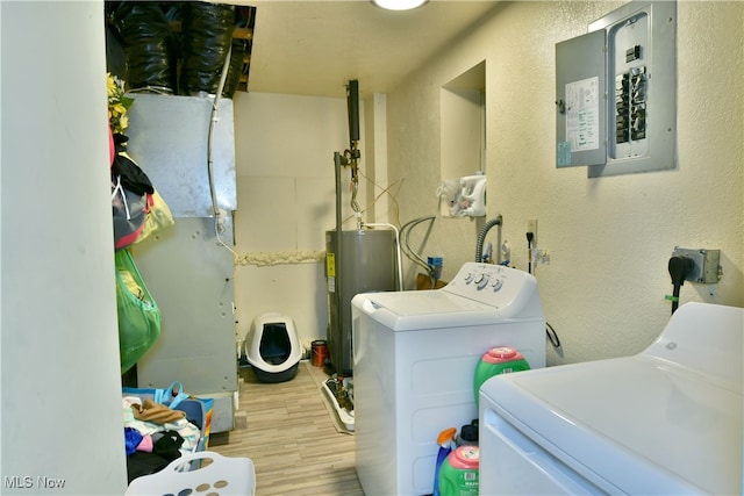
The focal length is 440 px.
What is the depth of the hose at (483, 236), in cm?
226.6
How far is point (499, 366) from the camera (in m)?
1.58
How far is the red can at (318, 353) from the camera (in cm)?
370.5
